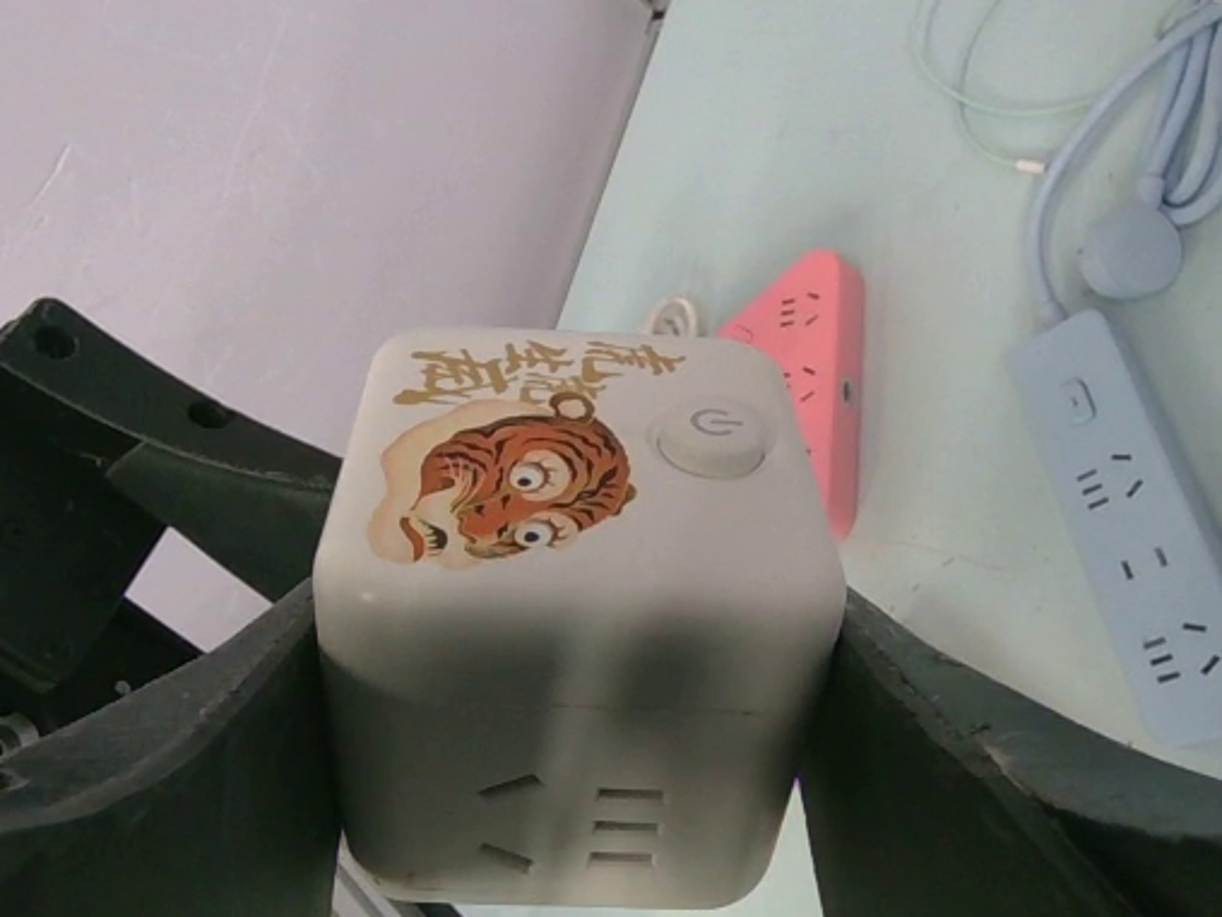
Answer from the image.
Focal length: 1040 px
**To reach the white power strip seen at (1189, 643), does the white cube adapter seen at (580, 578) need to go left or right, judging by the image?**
right

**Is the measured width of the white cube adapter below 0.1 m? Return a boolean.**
true

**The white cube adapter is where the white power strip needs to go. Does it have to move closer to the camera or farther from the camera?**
closer

